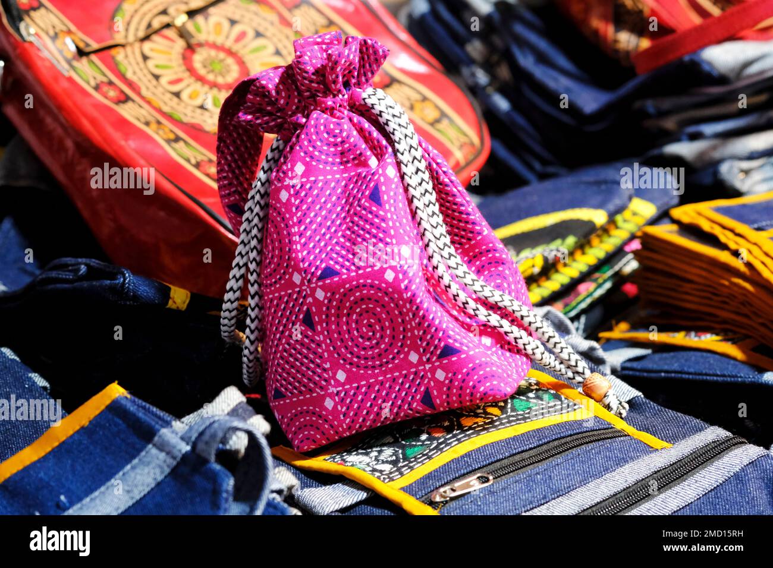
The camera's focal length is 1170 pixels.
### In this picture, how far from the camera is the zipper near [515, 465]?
59.4 cm.

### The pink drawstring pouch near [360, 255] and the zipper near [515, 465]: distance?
13.3 cm.

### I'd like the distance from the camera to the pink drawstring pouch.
60.4 cm.

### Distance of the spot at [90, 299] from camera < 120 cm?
Yes.

